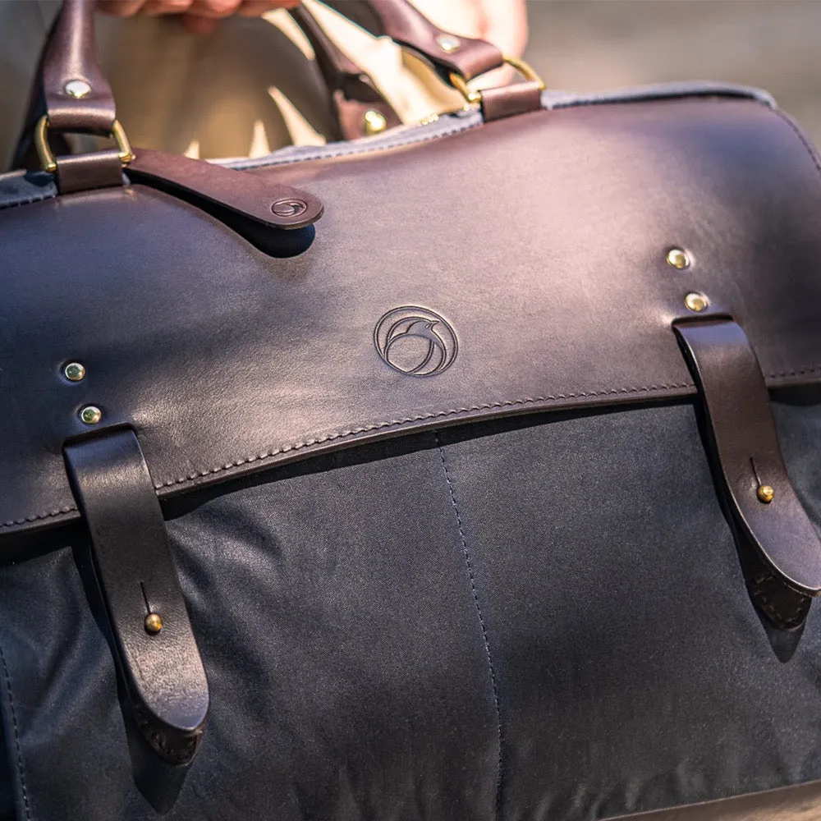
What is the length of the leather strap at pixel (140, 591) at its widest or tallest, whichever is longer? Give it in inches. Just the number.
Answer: 4.9
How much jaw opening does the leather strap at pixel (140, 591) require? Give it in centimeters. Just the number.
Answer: 2.7
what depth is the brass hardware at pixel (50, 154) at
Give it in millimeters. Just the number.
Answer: 645
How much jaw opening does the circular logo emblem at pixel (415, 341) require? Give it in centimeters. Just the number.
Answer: 3.4
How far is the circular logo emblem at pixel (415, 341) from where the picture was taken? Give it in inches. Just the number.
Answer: 24.3
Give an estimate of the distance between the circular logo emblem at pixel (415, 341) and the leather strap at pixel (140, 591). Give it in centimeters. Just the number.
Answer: 14.5
